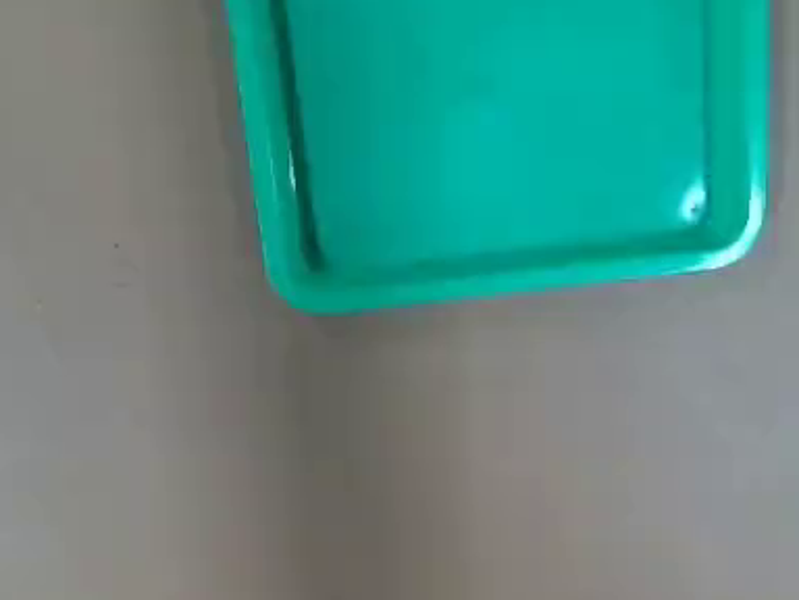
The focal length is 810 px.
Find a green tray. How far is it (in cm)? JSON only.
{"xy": [506, 88], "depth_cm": 53.2}
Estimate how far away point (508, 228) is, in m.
0.554
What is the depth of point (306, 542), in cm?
60.7
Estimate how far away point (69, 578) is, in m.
0.612
